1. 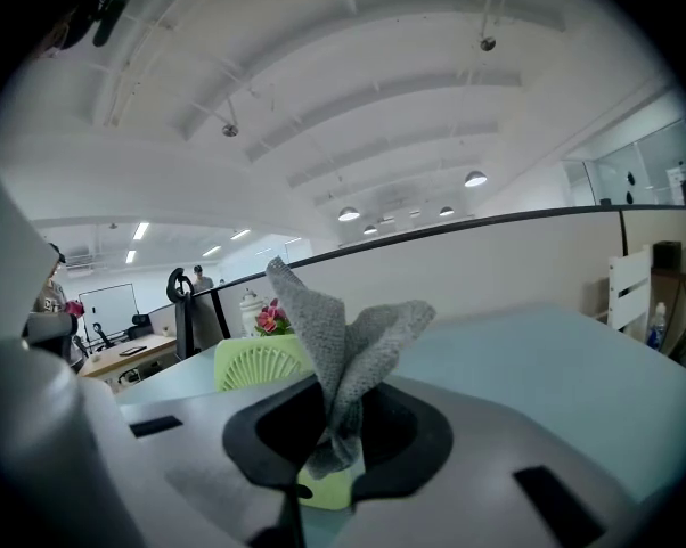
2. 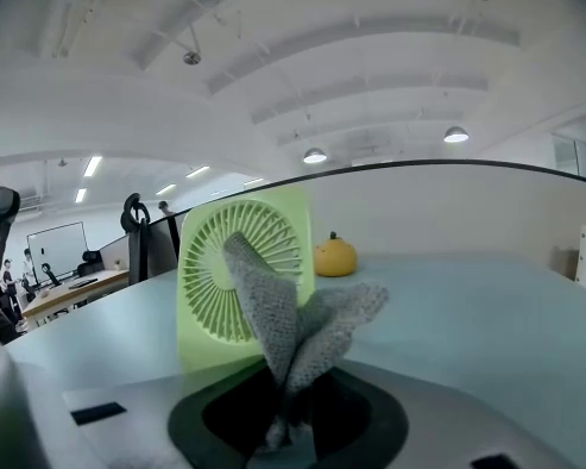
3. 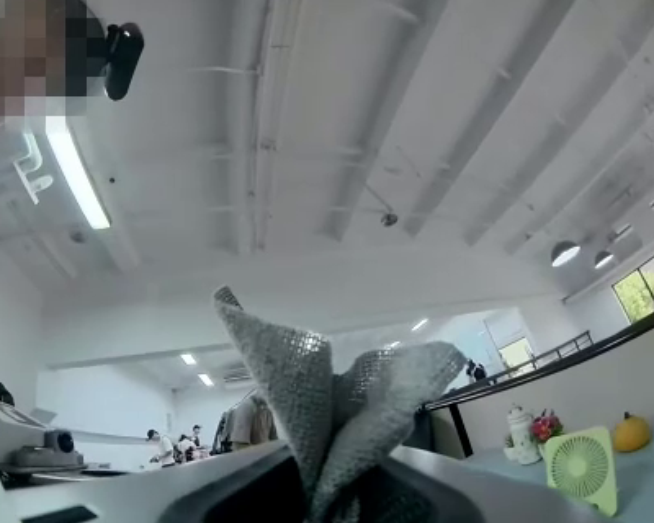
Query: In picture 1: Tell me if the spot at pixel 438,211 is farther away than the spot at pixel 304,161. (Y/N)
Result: Y
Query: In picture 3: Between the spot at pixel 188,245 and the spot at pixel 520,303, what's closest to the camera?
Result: The spot at pixel 188,245 is nearer the lens.
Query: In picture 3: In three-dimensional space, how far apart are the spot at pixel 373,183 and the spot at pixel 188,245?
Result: About 250 centimetres.
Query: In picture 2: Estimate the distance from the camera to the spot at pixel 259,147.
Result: 448 centimetres, roughly.
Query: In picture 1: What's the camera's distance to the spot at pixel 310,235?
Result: 513 centimetres.
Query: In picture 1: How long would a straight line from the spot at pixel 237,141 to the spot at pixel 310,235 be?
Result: It's about 313 centimetres.
